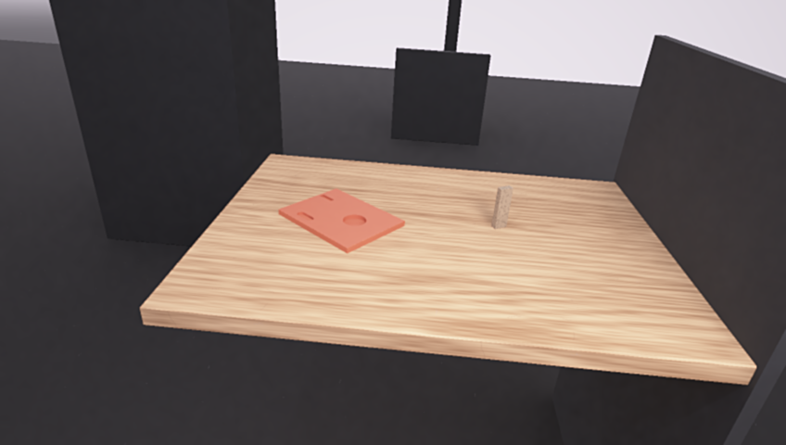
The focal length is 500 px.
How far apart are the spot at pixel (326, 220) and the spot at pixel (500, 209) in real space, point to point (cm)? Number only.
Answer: 28
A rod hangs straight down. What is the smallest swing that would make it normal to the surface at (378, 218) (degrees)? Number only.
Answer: 0
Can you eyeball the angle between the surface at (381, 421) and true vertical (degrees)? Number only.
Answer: 90
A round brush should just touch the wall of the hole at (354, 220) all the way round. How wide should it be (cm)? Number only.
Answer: 4
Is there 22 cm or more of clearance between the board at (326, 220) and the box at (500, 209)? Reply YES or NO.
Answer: NO
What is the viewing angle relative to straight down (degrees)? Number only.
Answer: 62
